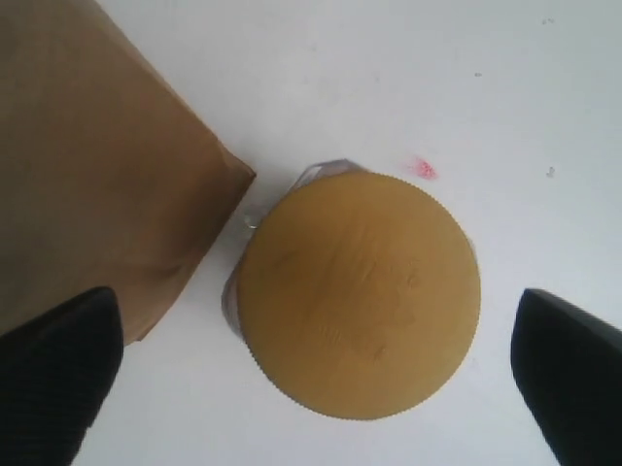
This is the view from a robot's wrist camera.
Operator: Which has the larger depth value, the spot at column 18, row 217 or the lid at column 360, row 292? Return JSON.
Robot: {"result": "lid at column 360, row 292"}
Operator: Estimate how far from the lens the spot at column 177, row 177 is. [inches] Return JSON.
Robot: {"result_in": 8.0}
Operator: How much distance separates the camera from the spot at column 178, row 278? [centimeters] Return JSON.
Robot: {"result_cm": 30.7}
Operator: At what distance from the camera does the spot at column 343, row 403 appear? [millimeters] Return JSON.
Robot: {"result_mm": 179}
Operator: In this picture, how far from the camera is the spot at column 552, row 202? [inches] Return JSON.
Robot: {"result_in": 13.4}
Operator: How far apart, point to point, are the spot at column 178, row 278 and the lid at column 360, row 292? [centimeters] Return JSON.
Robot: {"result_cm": 16.2}
